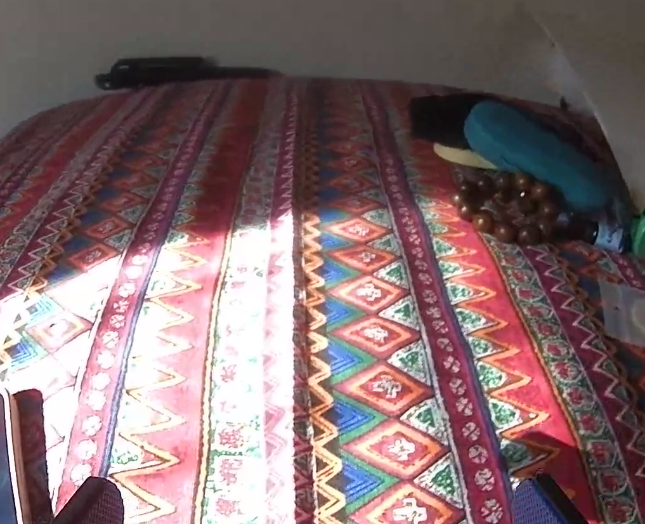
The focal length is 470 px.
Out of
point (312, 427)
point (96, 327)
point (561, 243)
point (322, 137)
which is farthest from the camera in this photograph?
point (322, 137)

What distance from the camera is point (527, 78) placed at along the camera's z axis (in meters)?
0.791

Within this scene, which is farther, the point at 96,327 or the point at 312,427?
the point at 96,327

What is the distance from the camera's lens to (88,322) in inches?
11.05

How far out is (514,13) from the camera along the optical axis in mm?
717

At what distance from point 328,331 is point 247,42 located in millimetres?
647

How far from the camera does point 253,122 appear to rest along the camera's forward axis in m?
0.546

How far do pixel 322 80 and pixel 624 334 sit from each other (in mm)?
561

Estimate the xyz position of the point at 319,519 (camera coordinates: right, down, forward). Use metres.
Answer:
(-0.001, 0.117, 0.195)

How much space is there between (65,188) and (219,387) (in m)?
0.303

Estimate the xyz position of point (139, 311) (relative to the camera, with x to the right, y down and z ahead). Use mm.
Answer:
(-118, 30, 292)

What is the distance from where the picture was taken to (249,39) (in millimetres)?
753

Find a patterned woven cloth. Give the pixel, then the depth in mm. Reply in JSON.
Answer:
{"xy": [321, 354], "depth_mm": 273}

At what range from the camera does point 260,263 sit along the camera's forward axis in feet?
1.094

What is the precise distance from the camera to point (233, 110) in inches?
22.77

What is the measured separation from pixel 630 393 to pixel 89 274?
0.390 metres

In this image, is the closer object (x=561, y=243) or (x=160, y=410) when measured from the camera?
(x=160, y=410)

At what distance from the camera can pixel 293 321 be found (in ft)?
0.948
